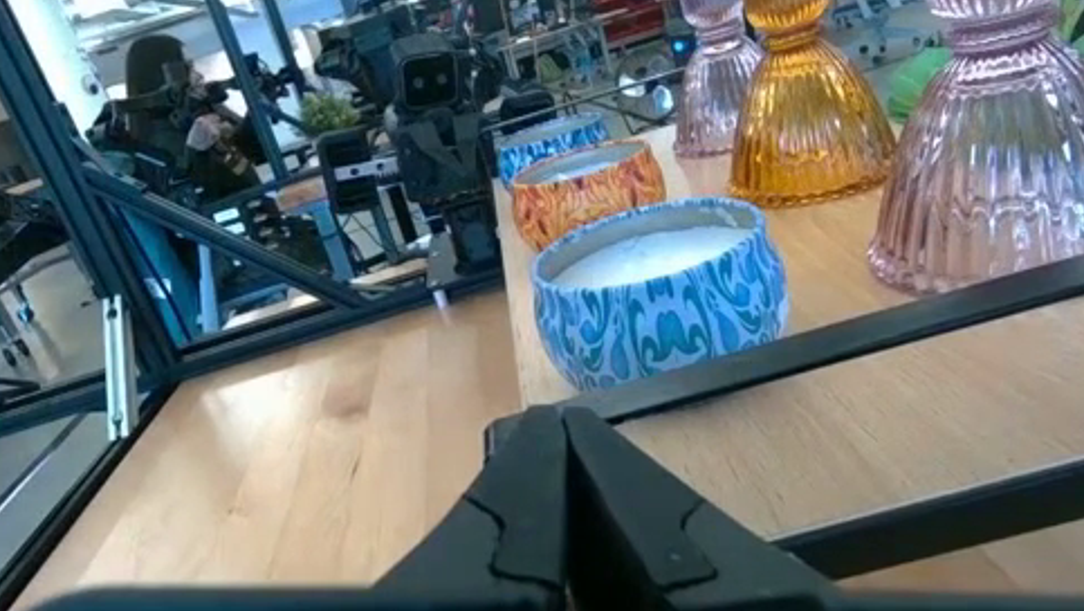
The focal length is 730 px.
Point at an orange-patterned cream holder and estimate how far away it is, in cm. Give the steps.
Location: (582, 185)
Opposite edges: (515, 215), (654, 159)
Size in pixels = sqrt((654 - 515)^2 + (215 - 159)^2) = 150 px
Physical size ≈ 5.8 cm
Depth = focal length * physical size / size in pixels = 730 * 5.8 / 150 = 28.2 cm
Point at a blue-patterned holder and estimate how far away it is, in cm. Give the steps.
Location: (627, 331)
Opposite edges: (538, 319), (776, 256)
Size in pixels = sqrt((776 - 538)^2 + (319 - 256)^2) = 246 px
Physical size ≈ 5.6 cm
Depth = focal length * physical size / size in pixels = 730 * 5.6 / 246 = 16.6 cm
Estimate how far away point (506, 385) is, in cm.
54.3
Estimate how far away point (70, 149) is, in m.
0.687
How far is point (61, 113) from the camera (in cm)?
68.2
